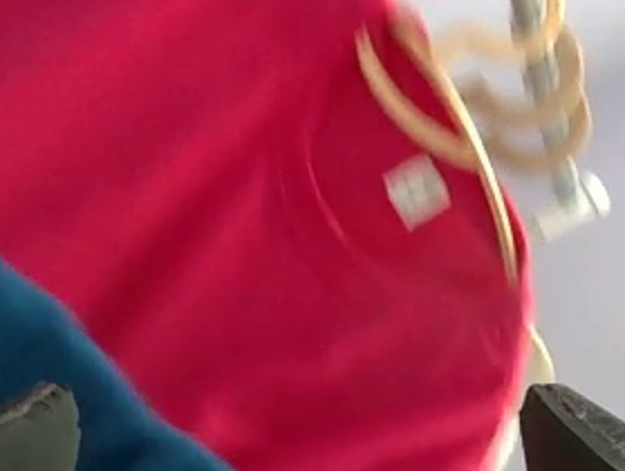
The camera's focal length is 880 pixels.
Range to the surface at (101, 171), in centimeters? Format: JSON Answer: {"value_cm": 49.9}
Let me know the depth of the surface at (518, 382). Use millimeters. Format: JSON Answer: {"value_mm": 500}
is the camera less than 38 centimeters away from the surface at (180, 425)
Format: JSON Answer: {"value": false}
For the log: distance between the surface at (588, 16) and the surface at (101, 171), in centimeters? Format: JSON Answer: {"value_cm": 59.0}
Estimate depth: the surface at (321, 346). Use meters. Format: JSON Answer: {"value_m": 0.505}
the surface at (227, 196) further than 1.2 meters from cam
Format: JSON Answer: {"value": false}
